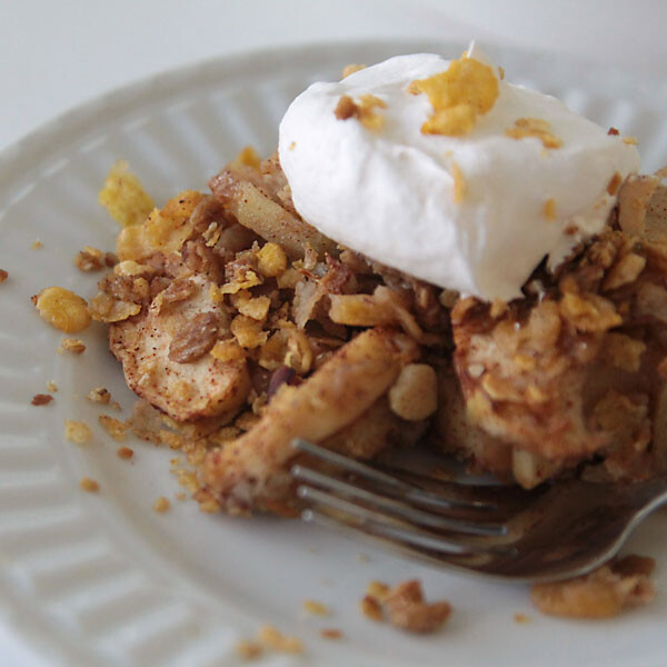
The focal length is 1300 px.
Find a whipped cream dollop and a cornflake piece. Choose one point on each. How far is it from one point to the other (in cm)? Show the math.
Whipped cream dollop: pixel (449, 176), depth ≈ 24.9 cm
Cornflake piece: pixel (598, 590), depth ≈ 23.9 cm
Gap across the image ≈ 8.2 cm
Depth gap = 24.9 - 23.9 = 1.0 cm
Total distance = √(gap across the image² + depth gap²) = √(8.2² + 1.0²) = 8.3 cm
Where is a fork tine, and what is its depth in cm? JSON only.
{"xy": [391, 505], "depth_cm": 24.5}
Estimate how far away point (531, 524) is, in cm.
25.3
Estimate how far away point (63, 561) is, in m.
0.242
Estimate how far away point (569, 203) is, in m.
0.255
